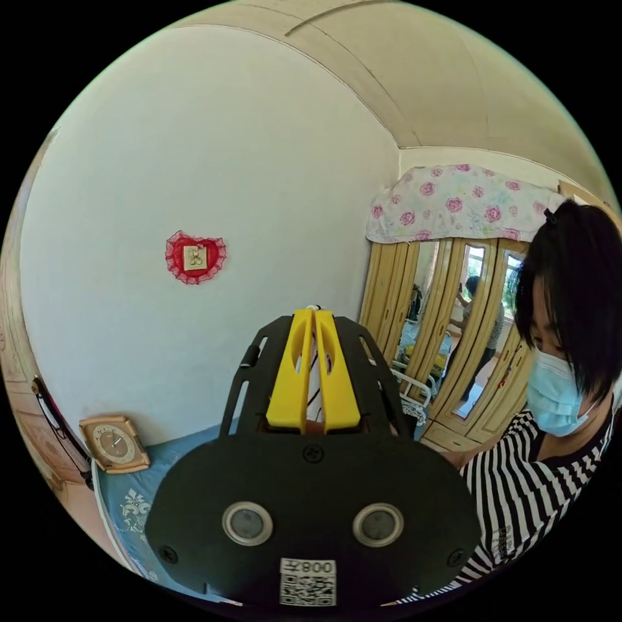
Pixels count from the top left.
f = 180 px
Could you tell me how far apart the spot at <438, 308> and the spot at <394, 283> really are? 19.7 in
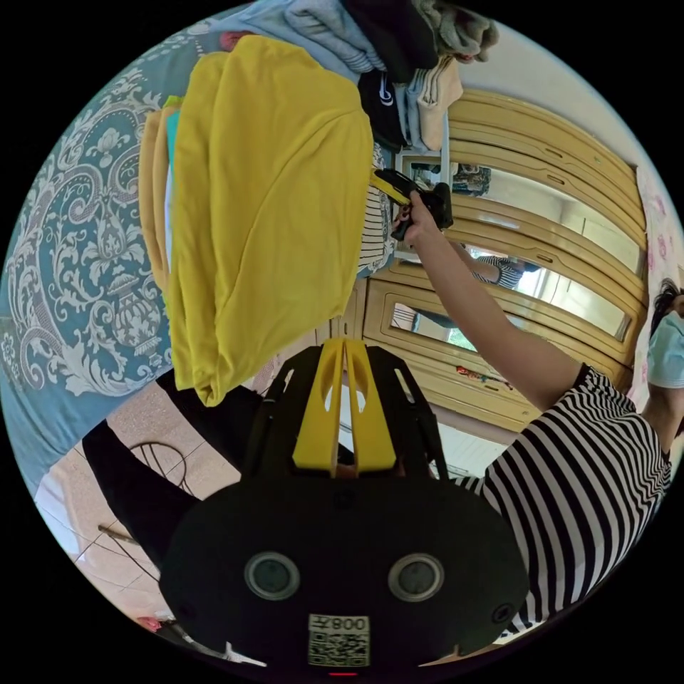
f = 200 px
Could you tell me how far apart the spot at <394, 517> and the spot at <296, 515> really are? 1.1 in
